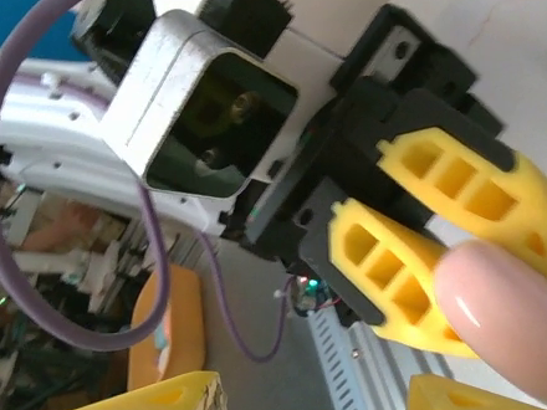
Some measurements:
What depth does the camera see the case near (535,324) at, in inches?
Approx. 3.7 in
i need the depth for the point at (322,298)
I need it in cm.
Approx. 52.8 cm
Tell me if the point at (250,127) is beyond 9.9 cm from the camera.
Yes
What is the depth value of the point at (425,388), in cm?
Approx. 7.9 cm
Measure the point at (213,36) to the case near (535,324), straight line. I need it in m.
Approx. 0.095 m
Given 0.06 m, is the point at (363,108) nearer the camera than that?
No
